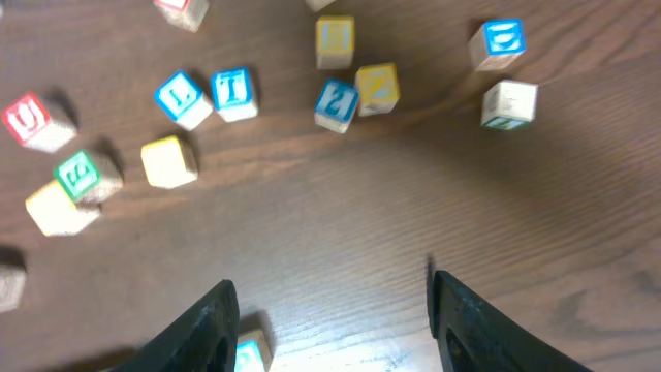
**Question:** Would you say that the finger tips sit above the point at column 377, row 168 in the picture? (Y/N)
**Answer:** N

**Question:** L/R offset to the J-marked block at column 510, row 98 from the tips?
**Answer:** Right: 0.149 metres

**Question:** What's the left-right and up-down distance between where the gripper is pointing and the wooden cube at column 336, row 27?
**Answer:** Right: 0.006 metres, up: 0.075 metres

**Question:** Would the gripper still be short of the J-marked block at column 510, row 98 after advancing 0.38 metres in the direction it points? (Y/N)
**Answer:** N

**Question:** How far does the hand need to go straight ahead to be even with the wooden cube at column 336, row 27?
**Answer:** Around 0.238 metres

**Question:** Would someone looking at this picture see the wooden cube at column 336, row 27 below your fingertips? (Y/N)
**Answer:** N

